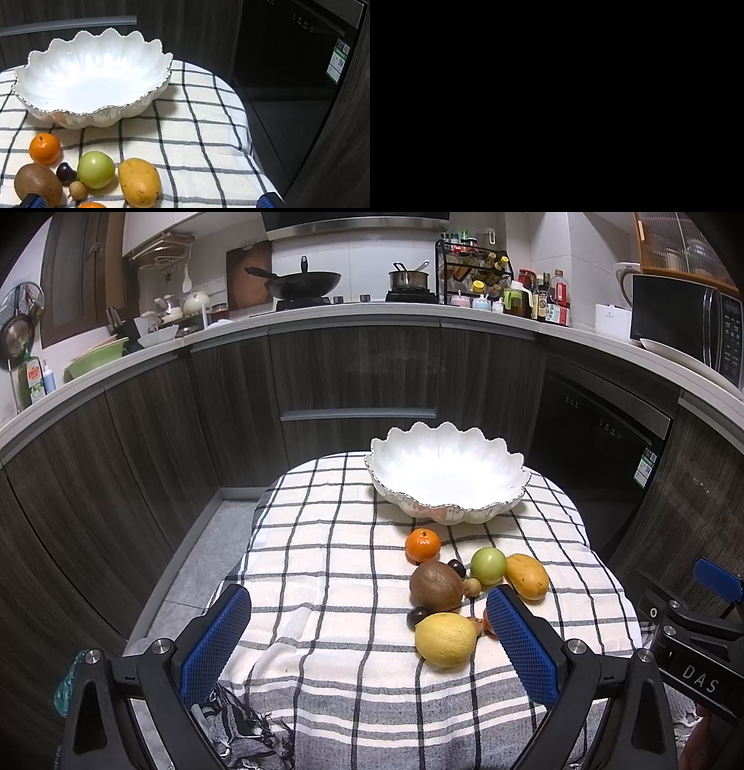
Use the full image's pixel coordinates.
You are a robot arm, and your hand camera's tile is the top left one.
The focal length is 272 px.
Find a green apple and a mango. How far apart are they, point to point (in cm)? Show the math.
Green apple: at (95, 169), depth ≈ 32.2 cm
Mango: at (139, 183), depth ≈ 30.9 cm
Difference across the image ≈ 5.5 cm
Depth difference = 32.2 - 30.9 = 1.3 cm
Straight-line distance = √(difference across the image² + depth difference²) = √(5.5² + 1.3²) = 5.7 cm
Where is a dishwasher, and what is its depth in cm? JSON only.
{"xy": [292, 35], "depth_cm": 61.6}
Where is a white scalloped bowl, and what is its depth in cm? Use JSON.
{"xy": [94, 81], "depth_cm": 54.3}
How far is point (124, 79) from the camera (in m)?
0.533
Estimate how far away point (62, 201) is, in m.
0.326
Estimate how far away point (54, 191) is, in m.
0.298
